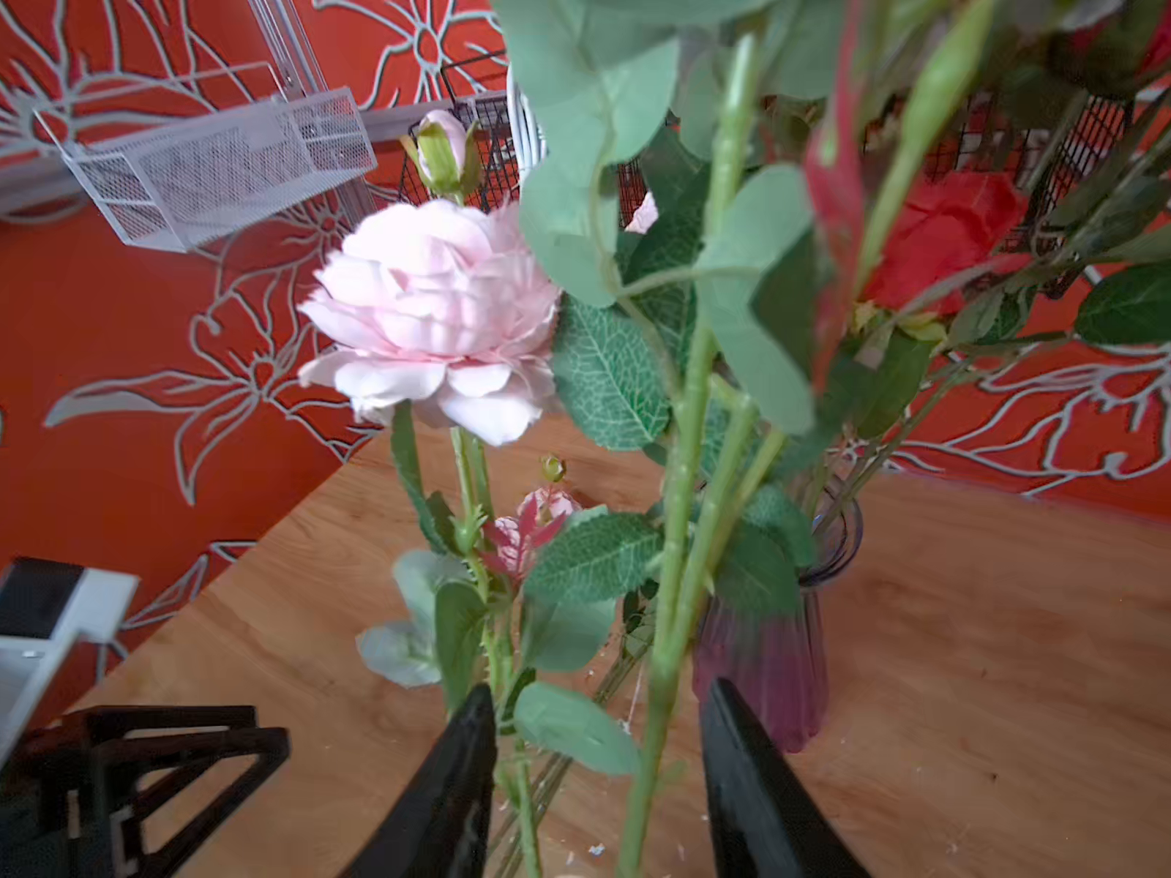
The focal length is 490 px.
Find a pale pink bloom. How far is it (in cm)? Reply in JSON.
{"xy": [440, 312], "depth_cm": 10.8}
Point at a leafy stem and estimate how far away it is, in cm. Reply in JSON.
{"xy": [664, 608], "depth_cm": 11.2}
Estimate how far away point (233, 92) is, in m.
0.611
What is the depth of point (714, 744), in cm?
8.6
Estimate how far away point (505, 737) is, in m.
0.160
